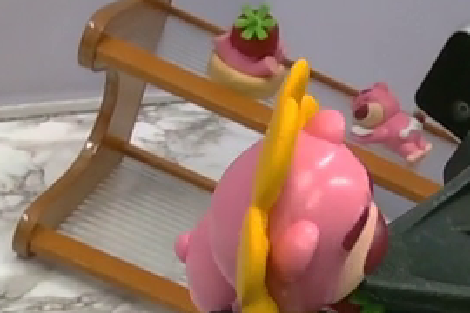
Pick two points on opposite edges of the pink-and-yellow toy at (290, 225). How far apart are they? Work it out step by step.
Physical size ~ 3.3 cm
Edge pixels: (221, 180), (365, 274)
Apparent size = sqrt((365 - 221)**2 + (274 - 180)**2) = 172 px
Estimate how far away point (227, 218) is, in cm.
12.8
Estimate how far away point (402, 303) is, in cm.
15.0
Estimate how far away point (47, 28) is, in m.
0.640
